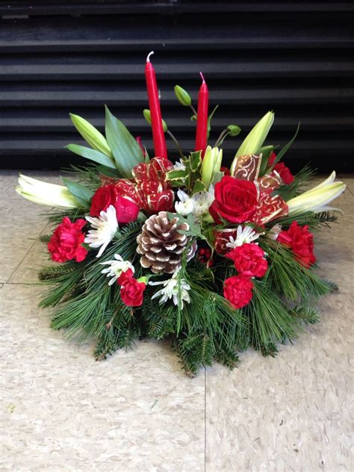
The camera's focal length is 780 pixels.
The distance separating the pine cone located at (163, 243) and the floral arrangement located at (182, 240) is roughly one inch.
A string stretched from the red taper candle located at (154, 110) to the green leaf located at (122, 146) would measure three inches.
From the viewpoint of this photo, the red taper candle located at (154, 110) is forty inches away.
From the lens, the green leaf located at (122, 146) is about forty-one inches away.
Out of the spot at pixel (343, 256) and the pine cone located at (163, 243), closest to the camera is the pine cone located at (163, 243).
